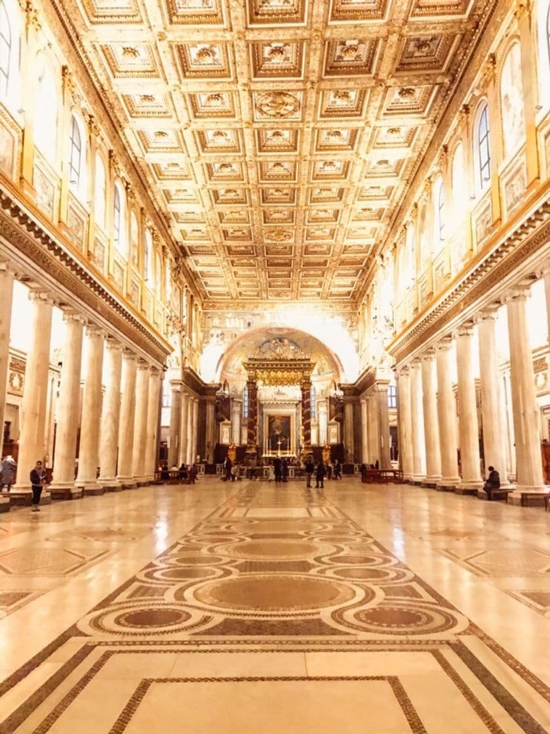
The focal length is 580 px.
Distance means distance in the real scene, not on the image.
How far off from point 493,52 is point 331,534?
12.8 metres

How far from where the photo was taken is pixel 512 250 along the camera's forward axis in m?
12.9

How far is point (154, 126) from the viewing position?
61.9 ft

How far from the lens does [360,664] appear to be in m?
2.99

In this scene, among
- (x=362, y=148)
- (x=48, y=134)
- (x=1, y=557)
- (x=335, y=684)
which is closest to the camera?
(x=335, y=684)

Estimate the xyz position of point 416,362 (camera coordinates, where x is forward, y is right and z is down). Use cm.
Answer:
(2277, 554, -19)

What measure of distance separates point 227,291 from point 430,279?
18794 mm

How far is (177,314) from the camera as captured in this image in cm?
3002

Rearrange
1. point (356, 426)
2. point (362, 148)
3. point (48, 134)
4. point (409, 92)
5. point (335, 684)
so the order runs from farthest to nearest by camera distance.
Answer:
1. point (356, 426)
2. point (362, 148)
3. point (409, 92)
4. point (48, 134)
5. point (335, 684)

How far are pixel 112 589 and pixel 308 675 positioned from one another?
2.33 metres

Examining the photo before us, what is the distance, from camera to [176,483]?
24.5 meters

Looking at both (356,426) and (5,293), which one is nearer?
(5,293)

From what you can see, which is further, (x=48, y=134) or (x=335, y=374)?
(x=335, y=374)

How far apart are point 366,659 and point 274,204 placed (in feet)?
78.1

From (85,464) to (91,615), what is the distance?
14.0 metres

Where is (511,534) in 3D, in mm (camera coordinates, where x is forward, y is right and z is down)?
(7961, 3238, 2292)

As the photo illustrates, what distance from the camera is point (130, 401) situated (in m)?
20.9

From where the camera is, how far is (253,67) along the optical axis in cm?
1606

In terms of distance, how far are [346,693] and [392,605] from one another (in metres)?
1.60

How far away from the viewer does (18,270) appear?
12.4 m

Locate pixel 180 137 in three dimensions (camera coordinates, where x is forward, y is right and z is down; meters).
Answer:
(19.69, -3.19, -7.78)

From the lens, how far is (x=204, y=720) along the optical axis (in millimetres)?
2369

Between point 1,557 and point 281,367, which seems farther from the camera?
point 281,367
